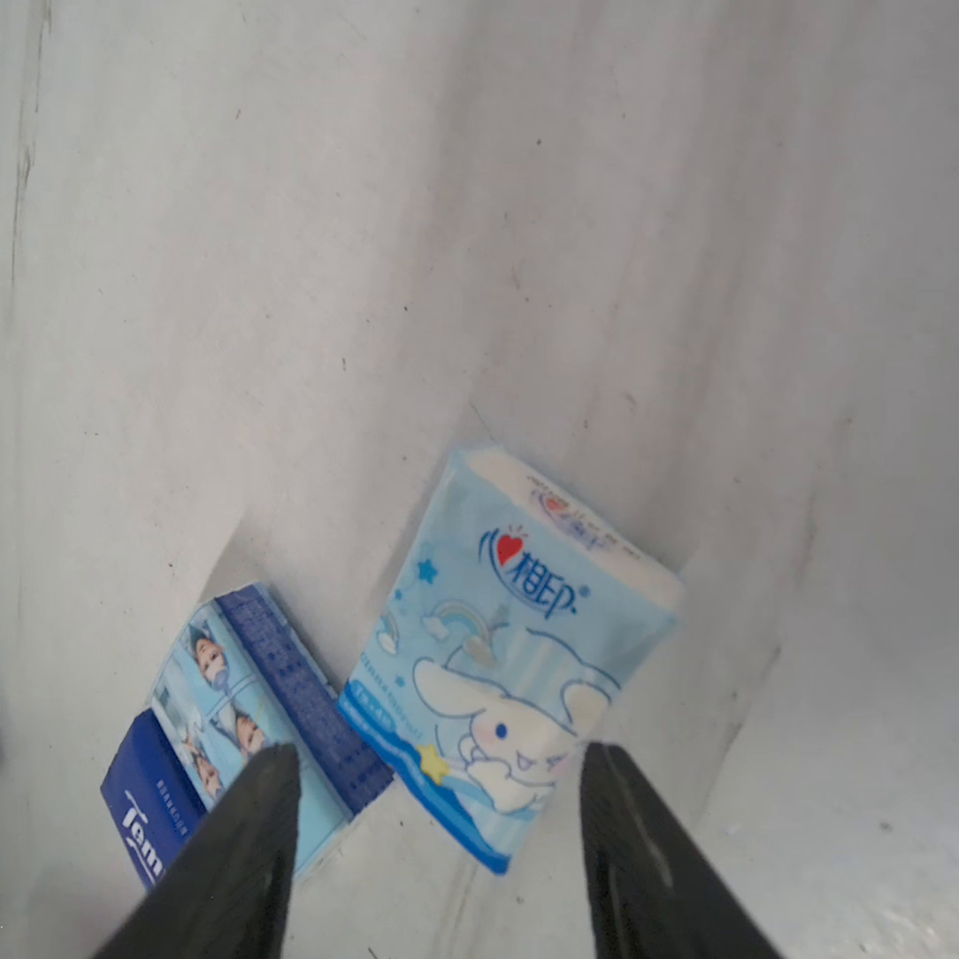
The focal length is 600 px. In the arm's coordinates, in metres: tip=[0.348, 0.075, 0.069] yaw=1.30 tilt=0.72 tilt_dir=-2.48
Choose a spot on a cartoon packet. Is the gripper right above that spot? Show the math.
Cartoon packet: at (520, 671)
Spot straight below the gripper: (523, 705)
Gap right in the picture: about -0.001 m
Gap up in the picture: about 0.006 m
Picture right, in the arm's axes = (cos(yaw), sin(yaw)) = (cos(1.30), sin(1.30)) = (0.267, 0.964)
Picture up, in the arm's axes = (-sin(yaw), cos(yaw)) = (-0.964, 0.267)
Move = gap right * picture right + gap up * picture up = -0.001 * (0.267, 0.964) + 0.006 * (-0.964, 0.267) = (-0.006, 0.001) m
Target = tip + move = (0.348, 0.075) + (-0.006, 0.001) = (0.342, 0.076) m
Length of the move = sqrt((-0.006)^2 + 0.001^2) = 0.006 m
Lined up (within 0.02 m)? 0.006 < 0.02, so yes
